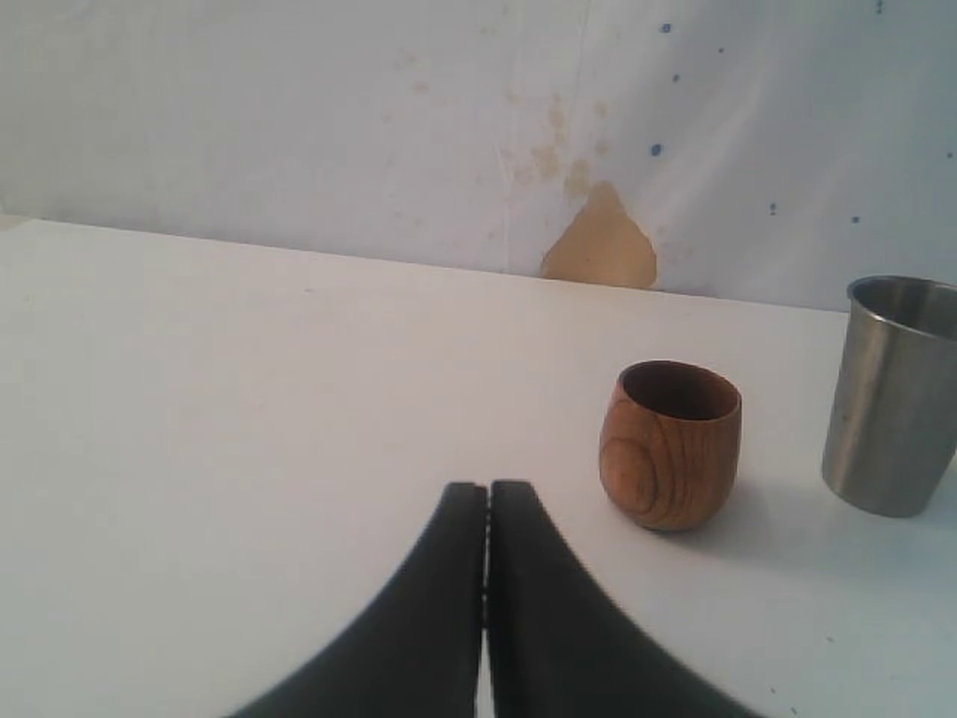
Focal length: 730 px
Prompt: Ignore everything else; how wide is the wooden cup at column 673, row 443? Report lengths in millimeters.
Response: 60 millimeters

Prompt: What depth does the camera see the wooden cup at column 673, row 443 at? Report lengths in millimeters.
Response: 306 millimeters

